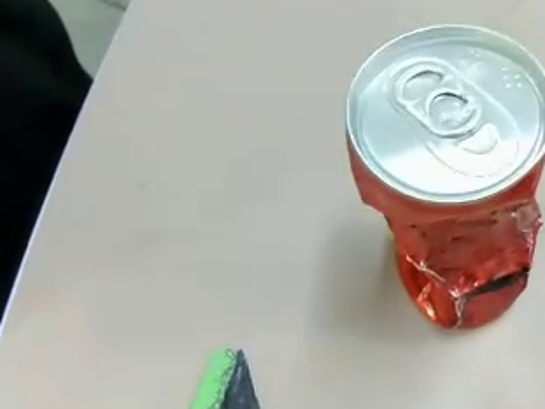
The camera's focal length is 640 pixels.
Prompt: Along the viewing direction, how far away is the red can located at x=451, y=104? Give it in mm. Roughly is fine. Say it as you would aloud.
Response: One hundred forty-nine millimetres.

Prompt: Find the true width of the red can located at x=451, y=104. Give it in mm. Roughly is fine. Say it as you would aloud.
Response: Forty-five millimetres.

